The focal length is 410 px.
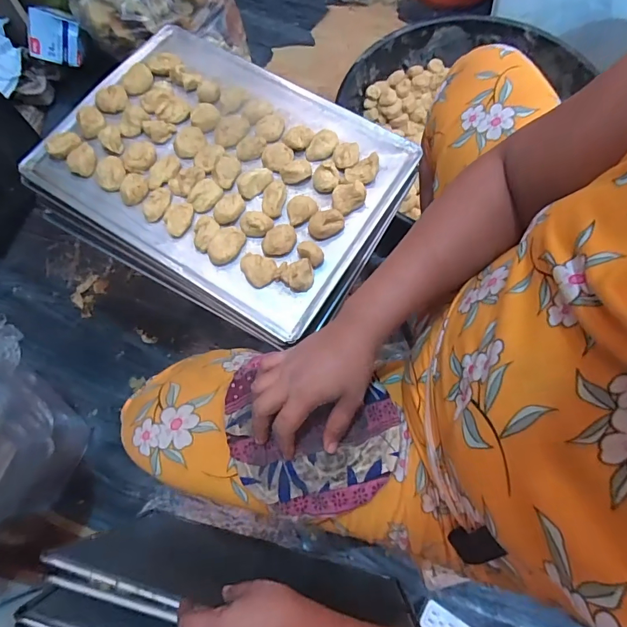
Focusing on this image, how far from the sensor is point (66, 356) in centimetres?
83.6

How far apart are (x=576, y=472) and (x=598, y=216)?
0.478 feet

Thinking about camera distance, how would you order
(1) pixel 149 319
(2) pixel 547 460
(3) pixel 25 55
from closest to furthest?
(2) pixel 547 460 < (1) pixel 149 319 < (3) pixel 25 55

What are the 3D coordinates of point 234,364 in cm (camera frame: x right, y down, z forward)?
(-9.1, 5.9, 47.2)

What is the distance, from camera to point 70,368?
830mm

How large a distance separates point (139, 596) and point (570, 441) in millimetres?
443

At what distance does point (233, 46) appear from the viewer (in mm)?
1054

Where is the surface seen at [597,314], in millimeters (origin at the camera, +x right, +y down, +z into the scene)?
(150, 1, 218)

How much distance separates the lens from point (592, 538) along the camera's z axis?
18.1 centimetres

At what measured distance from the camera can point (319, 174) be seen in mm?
545

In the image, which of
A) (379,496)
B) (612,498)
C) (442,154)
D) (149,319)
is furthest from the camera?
(149,319)

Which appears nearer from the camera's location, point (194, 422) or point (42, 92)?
point (194, 422)

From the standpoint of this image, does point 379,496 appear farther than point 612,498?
Yes

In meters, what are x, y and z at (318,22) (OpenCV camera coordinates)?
(0.014, -0.809, 1.148)

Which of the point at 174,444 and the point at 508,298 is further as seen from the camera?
the point at 174,444

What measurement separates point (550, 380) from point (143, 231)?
483 millimetres

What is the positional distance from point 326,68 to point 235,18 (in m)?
0.257

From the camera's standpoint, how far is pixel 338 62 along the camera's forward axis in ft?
3.612

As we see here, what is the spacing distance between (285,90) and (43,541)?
855mm

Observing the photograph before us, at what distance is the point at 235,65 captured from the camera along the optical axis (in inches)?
24.72

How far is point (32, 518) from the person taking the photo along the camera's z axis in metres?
0.746

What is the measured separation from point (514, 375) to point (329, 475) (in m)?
0.219

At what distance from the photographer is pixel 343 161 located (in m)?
0.549
